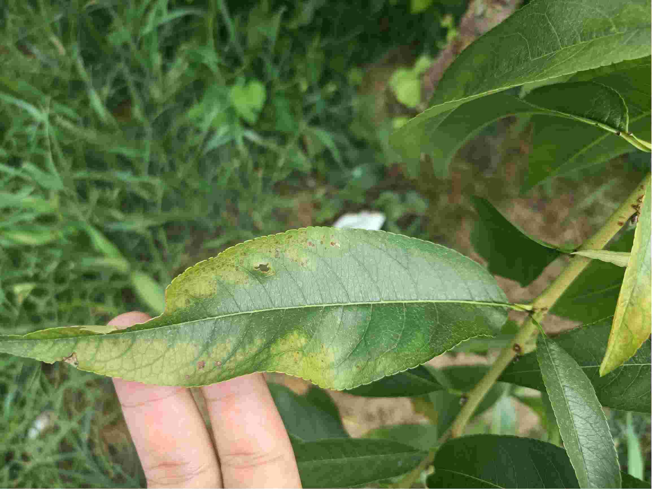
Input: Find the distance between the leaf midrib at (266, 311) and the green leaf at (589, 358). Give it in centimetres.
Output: 8.6
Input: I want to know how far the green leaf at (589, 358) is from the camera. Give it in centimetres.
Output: 19.3
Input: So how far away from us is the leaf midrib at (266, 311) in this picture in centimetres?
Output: 18.1
